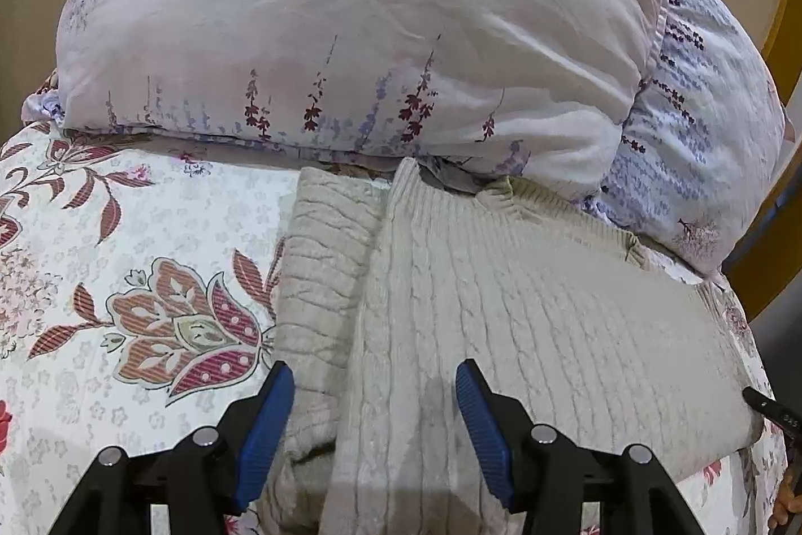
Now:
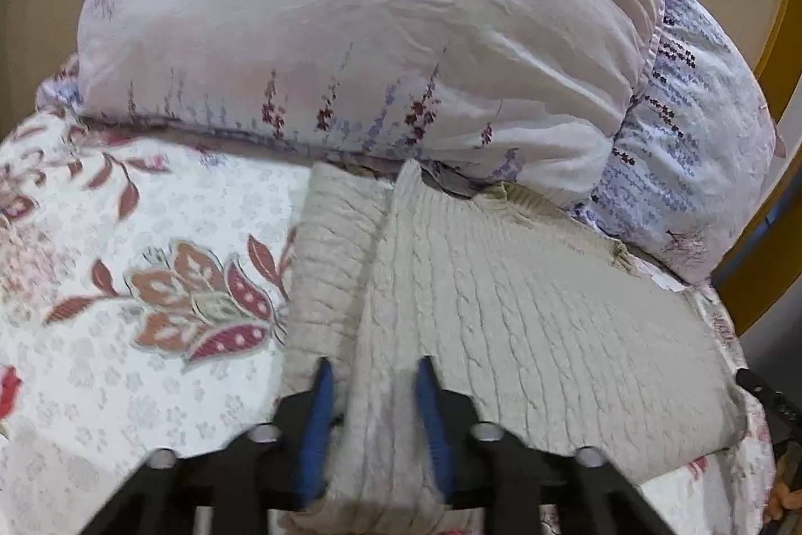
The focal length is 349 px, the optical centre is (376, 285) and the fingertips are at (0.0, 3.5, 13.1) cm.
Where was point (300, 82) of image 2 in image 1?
[283, 81]
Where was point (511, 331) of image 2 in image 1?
[519, 346]
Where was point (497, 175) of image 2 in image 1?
[502, 169]
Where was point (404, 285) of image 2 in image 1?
[400, 301]
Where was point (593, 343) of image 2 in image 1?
[606, 351]
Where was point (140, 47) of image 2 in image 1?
[116, 56]
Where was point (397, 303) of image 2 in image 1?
[392, 324]
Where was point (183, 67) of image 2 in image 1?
[160, 73]
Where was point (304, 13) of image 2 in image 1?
[285, 5]
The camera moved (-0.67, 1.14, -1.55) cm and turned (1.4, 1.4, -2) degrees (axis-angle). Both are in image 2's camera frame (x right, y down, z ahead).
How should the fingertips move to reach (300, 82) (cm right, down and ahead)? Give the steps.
Same point in image 1: (283, 81)
Lens distortion: too large to triangulate
Estimated depth ~ 19.7 cm
Right of the camera ~ -5.0 cm
Down from the camera ~ -13.2 cm
From the fingertips = (right, down, depth) - fingertips = (-5.0, -13.2, 19.7) - (0.0, 3.5, 13.1) = (-5.0, -16.7, 6.6) cm
Would the fingertips close on that exact spot? no
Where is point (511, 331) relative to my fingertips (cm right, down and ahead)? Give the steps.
Same point in image 1: (519, 346)
Lens distortion: too large to triangulate
Estimated depth ~ 16.7 cm
Right of the camera ~ 6.8 cm
Down from the camera ~ 2.3 cm
From the fingertips = (right, down, depth) - fingertips = (6.8, 2.3, 16.7) - (0.0, 3.5, 13.1) = (6.8, -1.2, 3.6) cm
Would the fingertips close on that exact spot? no
